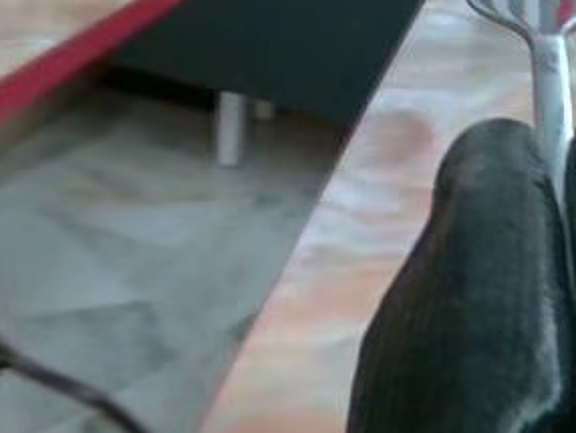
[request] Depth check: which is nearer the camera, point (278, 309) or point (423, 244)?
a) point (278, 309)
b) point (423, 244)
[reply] b
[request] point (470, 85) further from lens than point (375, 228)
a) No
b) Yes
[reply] b
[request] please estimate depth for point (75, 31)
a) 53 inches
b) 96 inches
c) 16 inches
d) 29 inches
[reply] c
